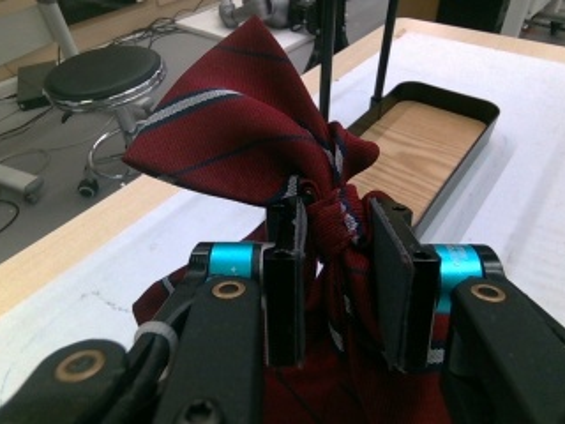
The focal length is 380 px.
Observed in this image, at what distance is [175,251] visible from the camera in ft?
0.91

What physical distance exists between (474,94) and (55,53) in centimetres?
230.6

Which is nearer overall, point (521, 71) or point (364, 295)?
point (364, 295)

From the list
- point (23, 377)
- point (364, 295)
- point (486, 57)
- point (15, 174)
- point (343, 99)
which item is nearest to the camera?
point (364, 295)

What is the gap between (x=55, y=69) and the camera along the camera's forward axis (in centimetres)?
106.3

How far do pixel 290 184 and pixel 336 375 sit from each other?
0.05 metres

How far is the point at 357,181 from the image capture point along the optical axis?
305mm

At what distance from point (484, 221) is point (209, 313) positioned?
0.891 ft

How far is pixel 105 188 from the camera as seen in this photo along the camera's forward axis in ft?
4.38

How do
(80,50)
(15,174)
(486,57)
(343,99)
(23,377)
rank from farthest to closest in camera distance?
(80,50), (15,174), (486,57), (343,99), (23,377)

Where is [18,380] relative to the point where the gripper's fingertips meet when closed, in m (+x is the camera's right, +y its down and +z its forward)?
(-0.161, 0.086, 0.105)

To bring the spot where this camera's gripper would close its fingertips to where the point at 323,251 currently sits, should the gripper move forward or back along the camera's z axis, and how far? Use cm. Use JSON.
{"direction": "back", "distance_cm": 2.1}

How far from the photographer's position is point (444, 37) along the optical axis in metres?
0.57

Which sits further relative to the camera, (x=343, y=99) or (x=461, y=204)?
(x=343, y=99)

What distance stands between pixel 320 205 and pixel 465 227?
0.23 metres

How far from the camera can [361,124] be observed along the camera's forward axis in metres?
0.34

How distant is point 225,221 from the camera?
29.6 cm

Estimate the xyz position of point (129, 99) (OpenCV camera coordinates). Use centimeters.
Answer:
(-39.4, -29.0, 100.5)

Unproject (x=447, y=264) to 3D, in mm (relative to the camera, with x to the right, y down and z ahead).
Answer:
(32, 10, 72)

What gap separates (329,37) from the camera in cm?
24.5

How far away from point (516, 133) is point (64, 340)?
40.4 centimetres

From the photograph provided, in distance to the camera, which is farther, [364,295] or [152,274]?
[152,274]

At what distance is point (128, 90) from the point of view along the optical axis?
994mm

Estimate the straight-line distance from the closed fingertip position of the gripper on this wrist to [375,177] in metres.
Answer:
0.21

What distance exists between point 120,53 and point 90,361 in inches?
48.79

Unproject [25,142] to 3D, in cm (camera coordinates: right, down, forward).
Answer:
(-104.4, -28.4, 159.5)

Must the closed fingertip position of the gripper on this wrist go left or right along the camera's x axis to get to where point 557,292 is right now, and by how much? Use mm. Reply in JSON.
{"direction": "right", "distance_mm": 158}
